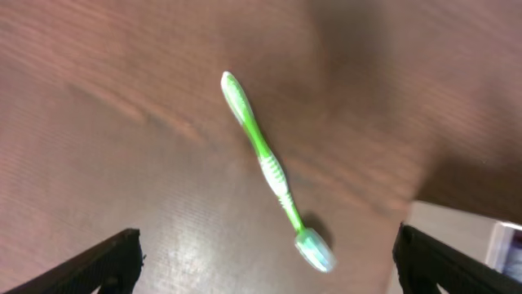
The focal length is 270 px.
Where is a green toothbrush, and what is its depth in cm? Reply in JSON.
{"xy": [316, 252], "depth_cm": 21.6}
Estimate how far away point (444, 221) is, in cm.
19.6
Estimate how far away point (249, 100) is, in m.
0.245
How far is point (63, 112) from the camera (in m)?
0.240
